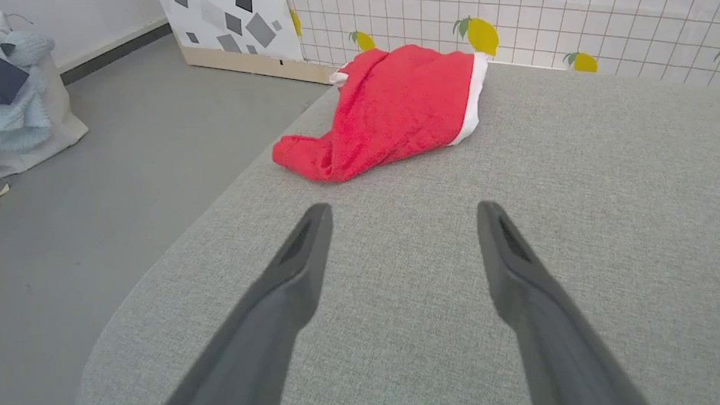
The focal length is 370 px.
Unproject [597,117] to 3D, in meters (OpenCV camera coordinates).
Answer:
(0.228, -0.081, 0.326)

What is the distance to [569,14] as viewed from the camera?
769 mm

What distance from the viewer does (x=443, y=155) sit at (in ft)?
1.046

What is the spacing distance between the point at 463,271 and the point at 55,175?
1280mm

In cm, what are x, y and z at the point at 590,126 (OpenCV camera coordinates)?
(21.3, -7.0, 31.6)

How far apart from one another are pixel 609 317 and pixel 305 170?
246mm

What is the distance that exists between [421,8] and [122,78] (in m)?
1.298

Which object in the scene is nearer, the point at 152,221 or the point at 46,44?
the point at 152,221

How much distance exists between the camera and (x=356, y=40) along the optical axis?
3.477ft

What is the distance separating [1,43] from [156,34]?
0.935 metres

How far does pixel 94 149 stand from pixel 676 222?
55.13 inches

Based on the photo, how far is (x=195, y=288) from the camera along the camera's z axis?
277 millimetres

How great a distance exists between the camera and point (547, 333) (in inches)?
2.57

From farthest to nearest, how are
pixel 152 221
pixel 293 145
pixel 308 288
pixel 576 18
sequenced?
1. pixel 152 221
2. pixel 576 18
3. pixel 293 145
4. pixel 308 288

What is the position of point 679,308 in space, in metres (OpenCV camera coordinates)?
(0.185, 0.062, 0.194)

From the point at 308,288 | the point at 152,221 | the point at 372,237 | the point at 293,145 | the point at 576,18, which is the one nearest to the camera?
the point at 308,288

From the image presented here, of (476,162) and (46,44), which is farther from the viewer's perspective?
(46,44)

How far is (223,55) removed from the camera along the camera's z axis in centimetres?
135.5

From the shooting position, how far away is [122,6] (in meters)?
1.607

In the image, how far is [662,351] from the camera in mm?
183

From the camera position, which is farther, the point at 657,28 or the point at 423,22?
the point at 423,22

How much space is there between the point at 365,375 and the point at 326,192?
152 mm

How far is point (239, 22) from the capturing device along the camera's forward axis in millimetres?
1209
